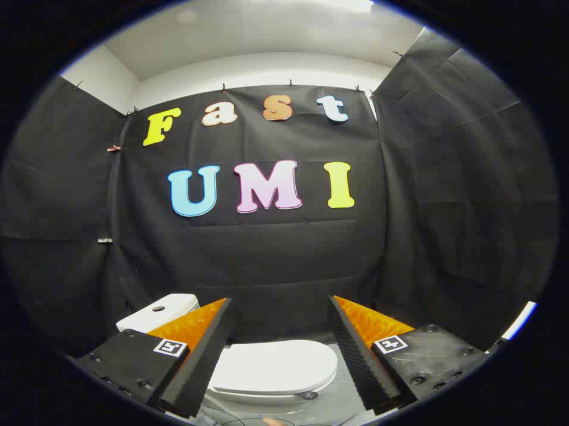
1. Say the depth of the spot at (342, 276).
Roughly 1058 mm.
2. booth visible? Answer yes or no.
yes
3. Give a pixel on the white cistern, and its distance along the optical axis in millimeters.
(157, 312), 426 mm
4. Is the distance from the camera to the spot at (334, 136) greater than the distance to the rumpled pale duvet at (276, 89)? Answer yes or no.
No rumpled pale duvet in view, so I can't say.
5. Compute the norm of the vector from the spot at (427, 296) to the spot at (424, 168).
It comes to 814 mm.
